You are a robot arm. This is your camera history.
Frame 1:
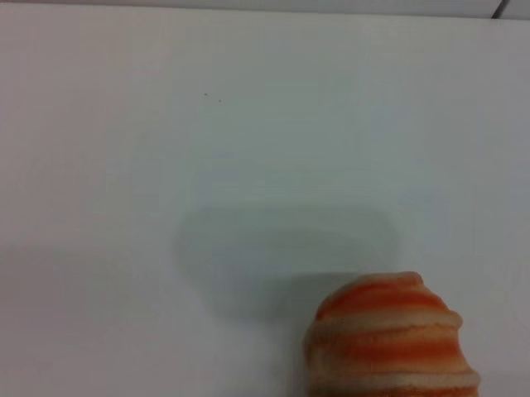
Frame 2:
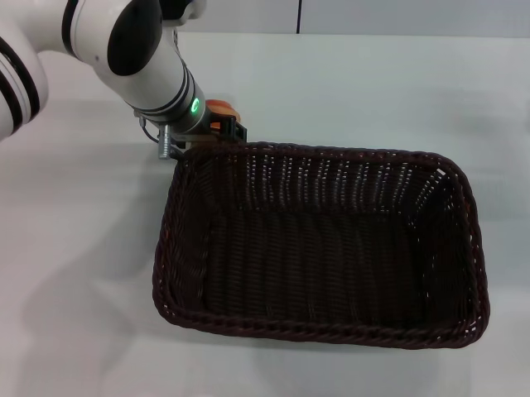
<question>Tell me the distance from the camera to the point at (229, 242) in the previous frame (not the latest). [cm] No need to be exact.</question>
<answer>Roughly 25 centimetres</answer>
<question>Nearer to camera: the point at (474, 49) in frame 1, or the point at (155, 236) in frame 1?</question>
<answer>The point at (155, 236) in frame 1</answer>
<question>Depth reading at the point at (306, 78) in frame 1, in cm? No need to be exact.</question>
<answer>Roughly 30 centimetres</answer>
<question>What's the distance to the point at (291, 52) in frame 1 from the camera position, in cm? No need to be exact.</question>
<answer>Roughly 31 centimetres</answer>
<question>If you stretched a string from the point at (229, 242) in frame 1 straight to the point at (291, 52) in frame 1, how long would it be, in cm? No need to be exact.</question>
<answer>Roughly 13 centimetres</answer>
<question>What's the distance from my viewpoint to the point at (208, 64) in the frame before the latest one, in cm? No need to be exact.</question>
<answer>Roughly 31 centimetres</answer>
